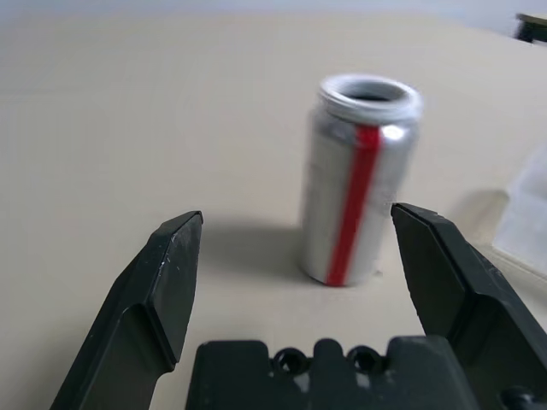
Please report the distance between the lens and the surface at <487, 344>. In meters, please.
0.075
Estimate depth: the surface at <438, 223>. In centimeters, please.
10.1
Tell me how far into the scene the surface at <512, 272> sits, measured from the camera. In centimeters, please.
22.1
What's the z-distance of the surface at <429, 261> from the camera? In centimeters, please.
9.8
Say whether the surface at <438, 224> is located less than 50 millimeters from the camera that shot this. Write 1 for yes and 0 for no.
0
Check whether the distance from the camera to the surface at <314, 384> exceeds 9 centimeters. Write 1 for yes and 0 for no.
0
